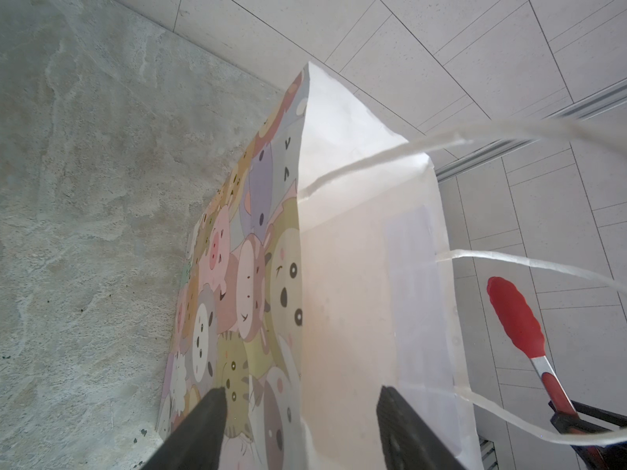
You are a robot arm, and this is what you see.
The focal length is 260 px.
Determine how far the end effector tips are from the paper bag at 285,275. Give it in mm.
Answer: 44 mm
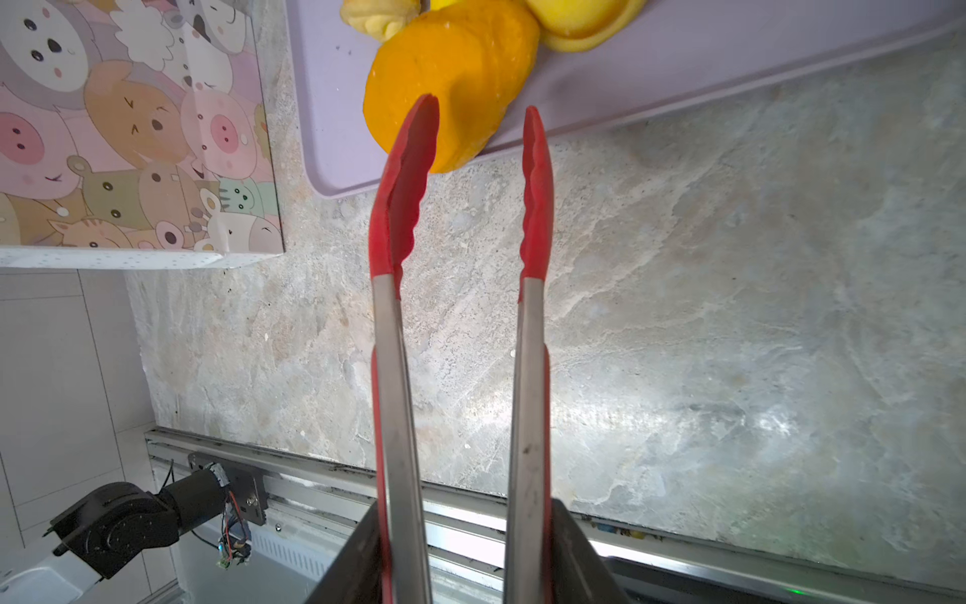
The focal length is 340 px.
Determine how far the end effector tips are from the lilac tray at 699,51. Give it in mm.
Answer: 211 mm
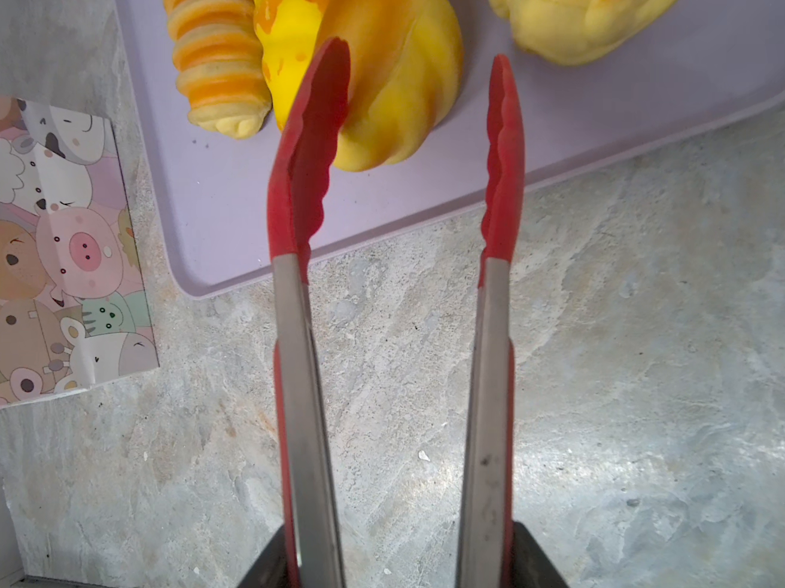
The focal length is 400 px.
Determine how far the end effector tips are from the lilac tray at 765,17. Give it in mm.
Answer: 202 mm
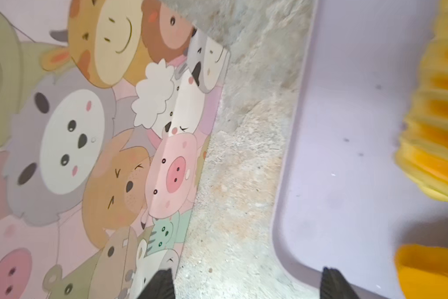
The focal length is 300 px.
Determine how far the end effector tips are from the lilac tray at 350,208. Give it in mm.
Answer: 159 mm
